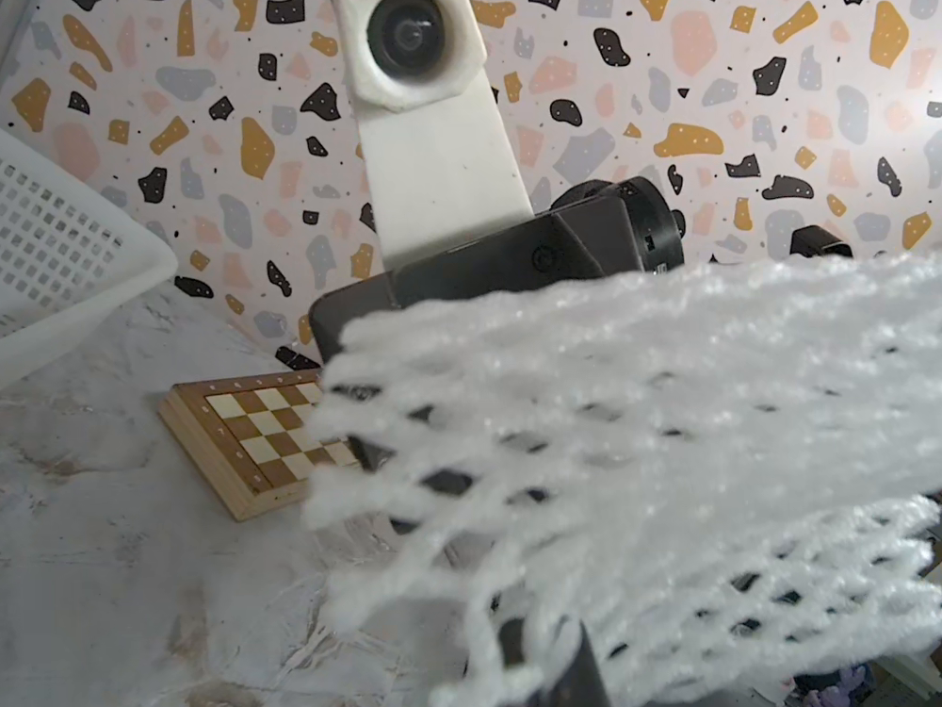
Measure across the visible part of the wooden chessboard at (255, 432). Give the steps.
Real span: about 12.4 cm
Edge pixels: (231, 378), (288, 503)
Span in the image = sqrt((288 - 231)^2 + (503 - 378)^2) = 137 px
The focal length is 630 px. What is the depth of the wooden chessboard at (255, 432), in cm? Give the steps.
Distance from the camera = focal length * real span / span in the image = 630 * 12.4 / 137 = 57.0 cm
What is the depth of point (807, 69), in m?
0.69
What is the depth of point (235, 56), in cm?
69.2
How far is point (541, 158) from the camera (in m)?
0.71
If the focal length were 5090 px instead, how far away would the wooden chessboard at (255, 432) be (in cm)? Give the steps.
Distance from the camera = focal length * real span / span in the image = 5090 * 12.4 / 137 = 460.7 cm
